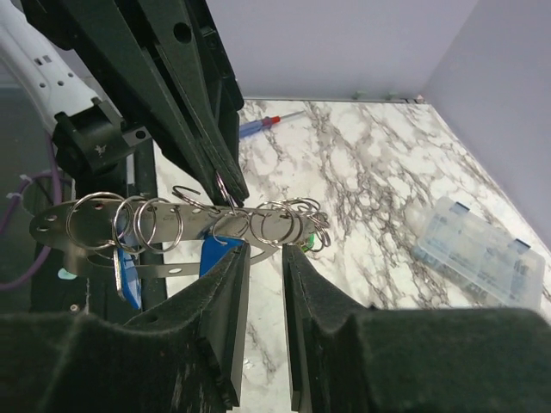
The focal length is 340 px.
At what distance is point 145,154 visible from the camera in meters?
0.58

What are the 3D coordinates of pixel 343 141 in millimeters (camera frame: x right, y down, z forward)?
(137, -143, 714)

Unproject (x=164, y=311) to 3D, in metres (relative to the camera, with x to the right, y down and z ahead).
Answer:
(-0.026, 0.024, 0.078)

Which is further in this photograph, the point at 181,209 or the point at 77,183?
the point at 77,183

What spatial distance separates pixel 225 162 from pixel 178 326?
0.10 m

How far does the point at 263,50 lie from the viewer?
70.9cm

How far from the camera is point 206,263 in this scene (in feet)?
0.52

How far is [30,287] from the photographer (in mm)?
406

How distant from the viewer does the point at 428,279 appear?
21.54 inches

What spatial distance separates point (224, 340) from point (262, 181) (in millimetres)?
497

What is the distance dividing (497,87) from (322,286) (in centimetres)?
84.3

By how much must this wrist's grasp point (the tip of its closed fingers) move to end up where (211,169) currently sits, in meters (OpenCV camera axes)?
(-0.025, -0.038, 0.008)

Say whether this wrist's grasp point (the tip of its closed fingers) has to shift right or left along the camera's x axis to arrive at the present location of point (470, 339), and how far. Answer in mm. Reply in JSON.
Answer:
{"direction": "right", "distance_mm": 24}

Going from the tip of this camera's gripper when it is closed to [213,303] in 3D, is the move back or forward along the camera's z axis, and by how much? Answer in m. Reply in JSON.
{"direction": "back", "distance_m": 0.062}

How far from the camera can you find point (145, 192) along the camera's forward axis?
532mm

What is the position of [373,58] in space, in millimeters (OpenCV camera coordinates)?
(227, -359, 803)

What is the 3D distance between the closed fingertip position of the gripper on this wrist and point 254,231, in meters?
0.02

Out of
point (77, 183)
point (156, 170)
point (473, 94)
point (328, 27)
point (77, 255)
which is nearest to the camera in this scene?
point (77, 255)

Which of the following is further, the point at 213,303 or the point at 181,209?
the point at 181,209

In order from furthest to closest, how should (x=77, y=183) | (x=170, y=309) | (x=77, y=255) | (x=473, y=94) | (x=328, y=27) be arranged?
(x=473, y=94) → (x=328, y=27) → (x=77, y=183) → (x=77, y=255) → (x=170, y=309)

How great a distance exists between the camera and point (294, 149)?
0.67 m

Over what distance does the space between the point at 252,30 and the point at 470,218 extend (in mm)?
545

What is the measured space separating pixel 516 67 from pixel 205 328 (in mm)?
860

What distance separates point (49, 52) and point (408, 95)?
843 millimetres

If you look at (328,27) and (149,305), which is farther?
(328,27)

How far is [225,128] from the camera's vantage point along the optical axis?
20.0cm

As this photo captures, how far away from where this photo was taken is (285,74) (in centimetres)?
77.0
